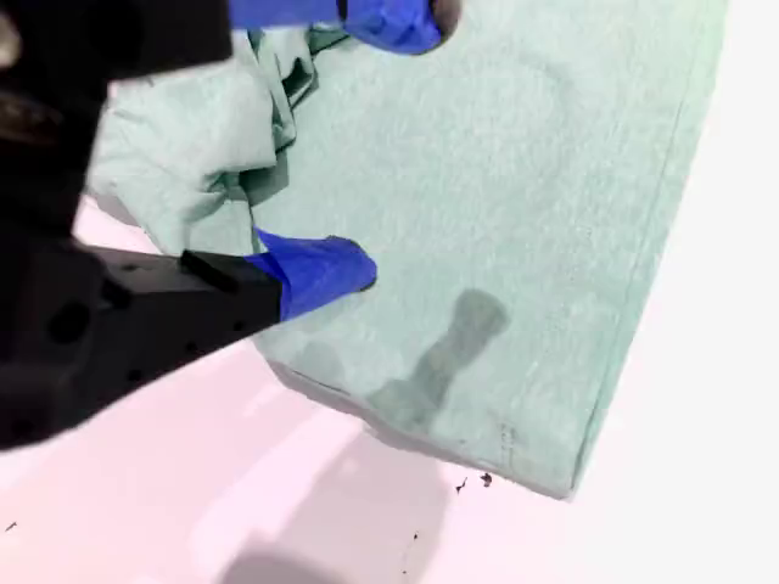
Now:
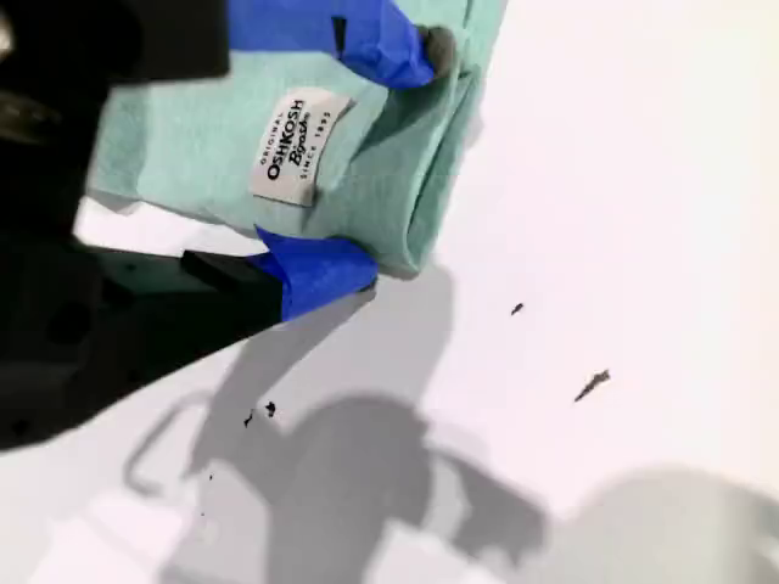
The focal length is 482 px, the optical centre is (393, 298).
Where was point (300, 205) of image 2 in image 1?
moved
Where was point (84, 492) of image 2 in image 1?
[212, 543]
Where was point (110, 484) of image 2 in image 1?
[250, 539]
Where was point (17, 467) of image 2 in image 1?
[117, 505]
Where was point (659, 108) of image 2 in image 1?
out of view
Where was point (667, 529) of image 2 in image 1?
out of view
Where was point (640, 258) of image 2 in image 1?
out of view
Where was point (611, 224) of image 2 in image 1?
out of view
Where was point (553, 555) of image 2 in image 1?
out of view
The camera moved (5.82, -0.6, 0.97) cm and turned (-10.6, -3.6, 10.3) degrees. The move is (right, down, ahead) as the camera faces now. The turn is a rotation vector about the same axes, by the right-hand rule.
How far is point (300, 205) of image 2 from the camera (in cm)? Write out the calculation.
Same point in image 1: it moved, so can't triangulate
Estimated depth: about 10.1 cm
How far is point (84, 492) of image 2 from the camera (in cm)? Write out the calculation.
Same point in image 1: (212, 543)
Lens distortion: small
With the camera's turn undone = (212, 543) rotated by (10.6, 3.6, -10.3) degrees = (292, 459)
Shift in x = 292 - 84 = 208 px
Pixels from centre = 292 - 393 = -101 px
Depth = (focal length * move right - pixels from centre * move ahead) / shift = (482 * 5.82 - (-101) * 0.97) / 208 = (2805.24 - (-97.97)) / 208 = 2903.21 / 208 = 14.0 cm
